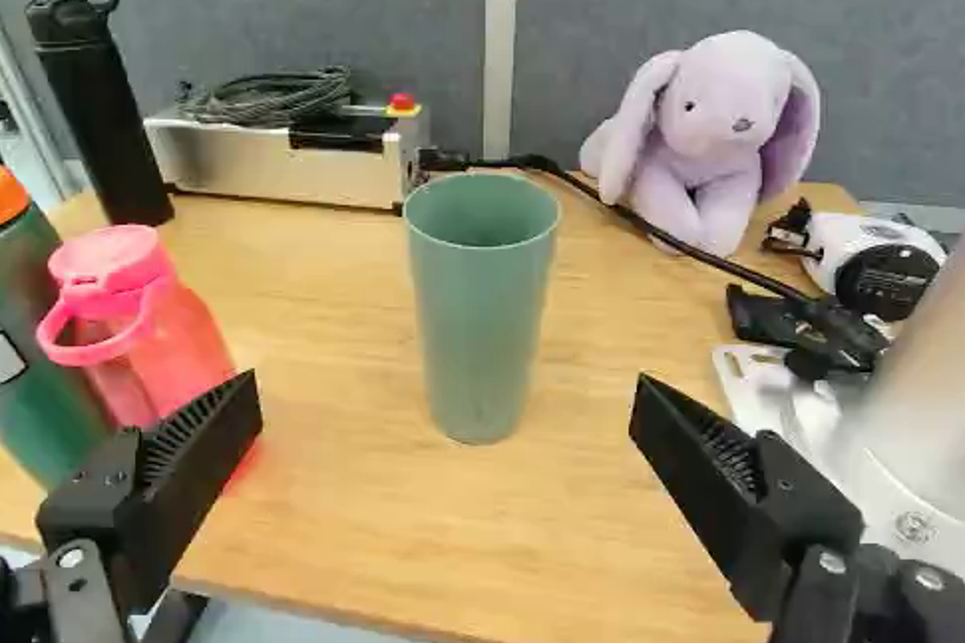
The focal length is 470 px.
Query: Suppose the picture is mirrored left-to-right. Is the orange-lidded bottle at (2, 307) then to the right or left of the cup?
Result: right
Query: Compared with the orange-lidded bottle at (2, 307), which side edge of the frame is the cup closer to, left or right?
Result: right
